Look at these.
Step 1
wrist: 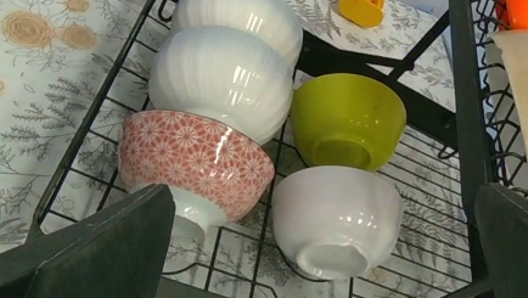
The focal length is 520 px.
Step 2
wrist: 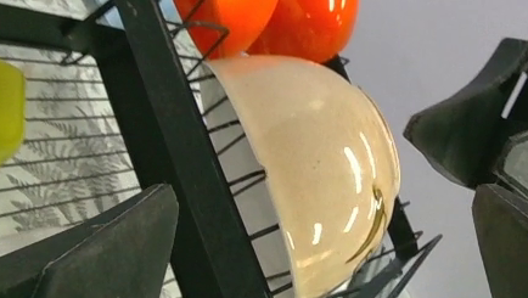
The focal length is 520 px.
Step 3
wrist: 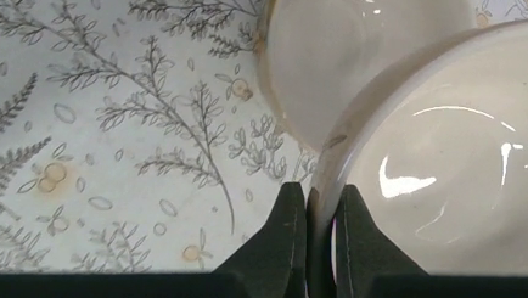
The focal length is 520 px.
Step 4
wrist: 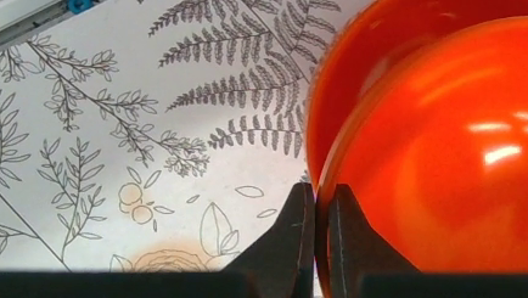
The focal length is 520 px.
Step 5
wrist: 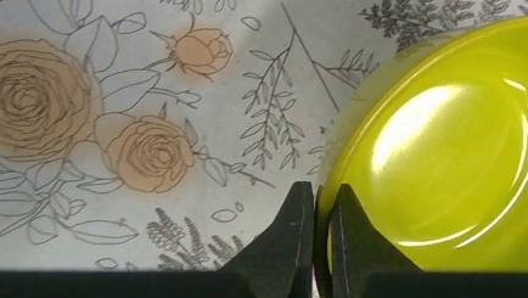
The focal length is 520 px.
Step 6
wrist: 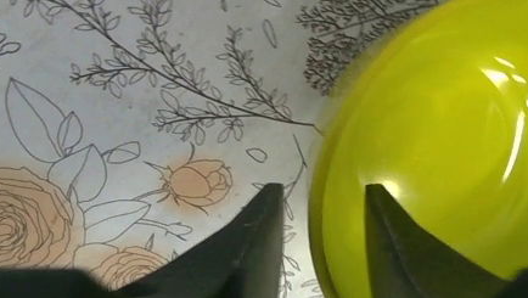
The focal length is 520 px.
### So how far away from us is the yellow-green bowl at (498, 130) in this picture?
The distance from the camera to the yellow-green bowl at (498, 130) comes out to 16.8 cm.

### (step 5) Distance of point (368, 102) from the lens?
Point (368, 102) has a depth from the camera of 12.3 cm.

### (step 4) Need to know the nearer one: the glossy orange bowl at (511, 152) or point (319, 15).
Looking at the glossy orange bowl at (511, 152) and point (319, 15), what sits nearer the lens is the glossy orange bowl at (511, 152).

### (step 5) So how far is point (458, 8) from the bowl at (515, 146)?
Straight-line distance, point (458, 8) to the bowl at (515, 146): 6.9 cm.

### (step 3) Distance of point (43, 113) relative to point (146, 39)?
As the crow flies, point (146, 39) to point (43, 113) is 5.5 cm.

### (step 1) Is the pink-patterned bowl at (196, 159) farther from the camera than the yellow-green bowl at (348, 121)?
no

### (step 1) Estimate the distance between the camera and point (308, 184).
Point (308, 184) lies at roughly 40.2 cm from the camera.

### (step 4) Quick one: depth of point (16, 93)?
In camera coordinates, point (16, 93) has a depth of 20.8 cm.

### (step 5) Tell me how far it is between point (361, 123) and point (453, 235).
Measured point to point, point (361, 123) and point (453, 235) are 8.1 cm apart.

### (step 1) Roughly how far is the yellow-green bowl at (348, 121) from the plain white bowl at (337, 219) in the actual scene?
The estimated distance from the plain white bowl at (337, 219) to the yellow-green bowl at (348, 121) is 9.9 cm.

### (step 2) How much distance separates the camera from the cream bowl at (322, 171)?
The range from the camera to the cream bowl at (322, 171) is 19.0 cm.

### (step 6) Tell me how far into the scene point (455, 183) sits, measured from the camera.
Point (455, 183) lies at roughly 17.2 cm from the camera.

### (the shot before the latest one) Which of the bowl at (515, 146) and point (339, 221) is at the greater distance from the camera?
Out of the bowl at (515, 146) and point (339, 221), the one further from the camera is the bowl at (515, 146).

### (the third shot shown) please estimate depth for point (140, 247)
The range from the camera to point (140, 247) is 27.1 cm.

